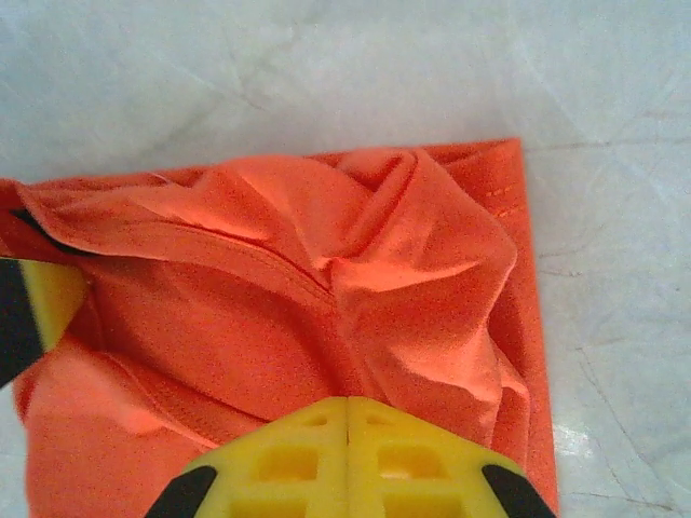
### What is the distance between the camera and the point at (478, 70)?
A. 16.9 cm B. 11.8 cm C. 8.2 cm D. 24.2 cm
B

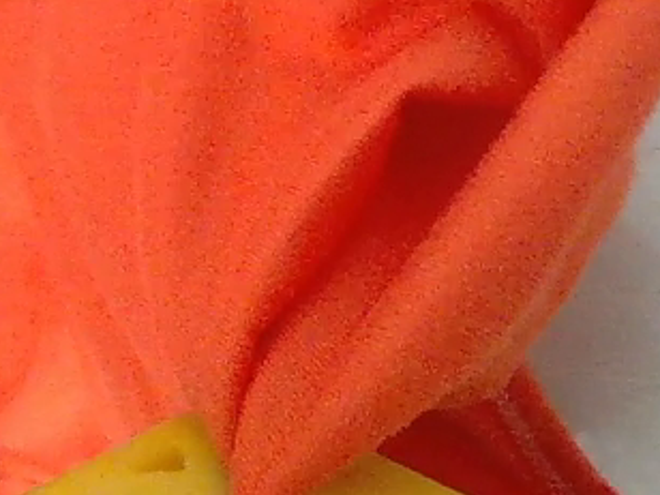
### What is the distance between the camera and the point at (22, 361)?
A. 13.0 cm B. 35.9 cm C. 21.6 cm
C

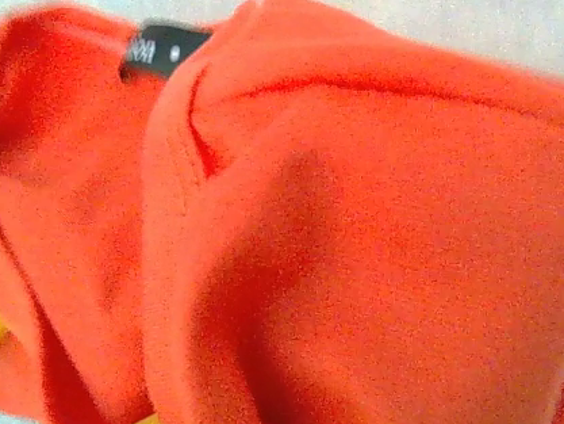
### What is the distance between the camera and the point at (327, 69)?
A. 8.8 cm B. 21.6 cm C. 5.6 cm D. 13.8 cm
A

